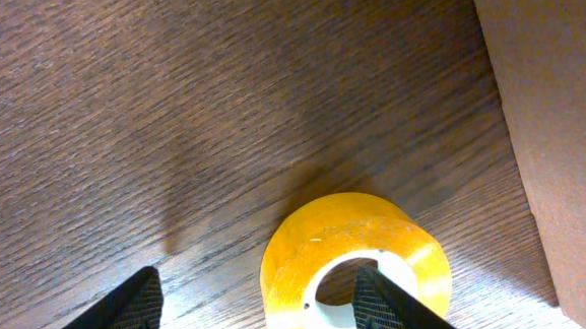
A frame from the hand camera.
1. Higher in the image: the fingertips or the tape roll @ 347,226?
the tape roll @ 347,226
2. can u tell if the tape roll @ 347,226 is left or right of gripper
right
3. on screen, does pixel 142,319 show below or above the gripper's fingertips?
below
